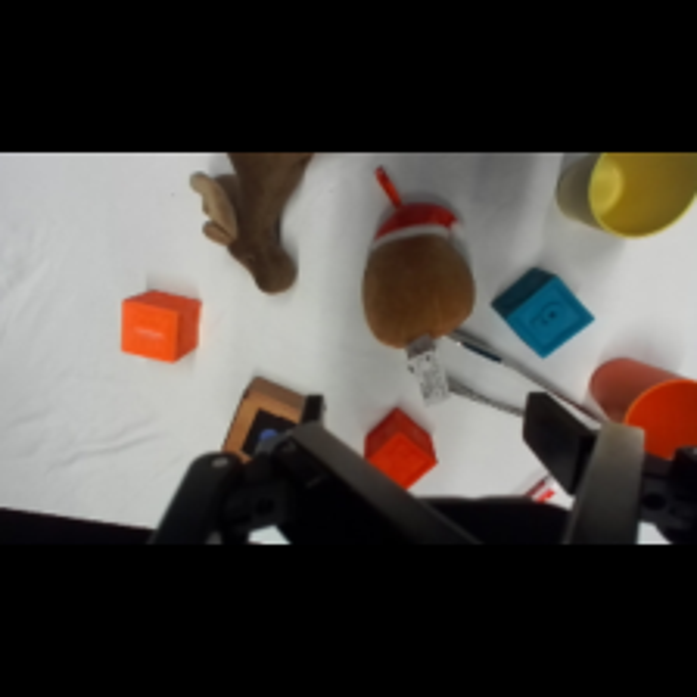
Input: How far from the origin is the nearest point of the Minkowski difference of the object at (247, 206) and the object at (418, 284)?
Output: 63mm
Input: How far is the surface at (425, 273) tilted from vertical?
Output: 70°
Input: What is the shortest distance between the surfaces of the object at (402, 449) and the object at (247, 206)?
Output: 171mm
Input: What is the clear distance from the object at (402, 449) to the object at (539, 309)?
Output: 139mm
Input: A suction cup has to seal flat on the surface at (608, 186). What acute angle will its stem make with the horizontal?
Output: 85°
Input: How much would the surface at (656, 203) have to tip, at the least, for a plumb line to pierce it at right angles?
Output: 82°
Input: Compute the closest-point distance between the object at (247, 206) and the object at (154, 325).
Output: 76mm
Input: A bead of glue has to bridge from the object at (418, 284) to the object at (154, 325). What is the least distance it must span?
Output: 176mm
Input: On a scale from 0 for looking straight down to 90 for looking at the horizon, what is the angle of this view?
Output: 18°
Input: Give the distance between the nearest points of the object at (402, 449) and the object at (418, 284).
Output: 90mm
